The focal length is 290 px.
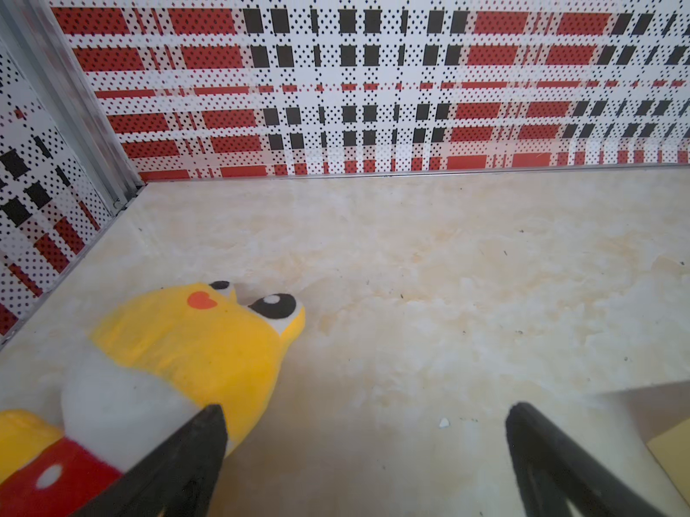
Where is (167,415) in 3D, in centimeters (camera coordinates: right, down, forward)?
(-7.3, 6.1, 12.8)

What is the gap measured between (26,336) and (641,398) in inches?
18.23

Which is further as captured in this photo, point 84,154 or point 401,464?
point 84,154

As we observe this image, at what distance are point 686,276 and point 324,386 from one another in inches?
14.39

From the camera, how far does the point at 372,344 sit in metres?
0.23

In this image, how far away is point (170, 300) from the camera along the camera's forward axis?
16.3 centimetres

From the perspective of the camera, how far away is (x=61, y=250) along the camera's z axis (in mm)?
373

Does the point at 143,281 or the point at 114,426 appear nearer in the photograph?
the point at 114,426

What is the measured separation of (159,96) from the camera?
39.6 cm

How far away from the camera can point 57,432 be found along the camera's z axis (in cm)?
15.1

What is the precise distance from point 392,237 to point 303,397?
183mm

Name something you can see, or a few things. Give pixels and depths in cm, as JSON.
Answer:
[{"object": "yellow plush toy", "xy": [198, 341], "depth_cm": 14.7}]

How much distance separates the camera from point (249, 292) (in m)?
0.28

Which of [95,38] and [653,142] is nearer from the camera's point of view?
[95,38]

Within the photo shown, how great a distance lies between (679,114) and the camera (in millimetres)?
433

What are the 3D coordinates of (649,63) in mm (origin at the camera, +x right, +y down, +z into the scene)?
(447, -268, 388)

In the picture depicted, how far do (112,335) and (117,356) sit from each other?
0.50 inches

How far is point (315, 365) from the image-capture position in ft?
0.72
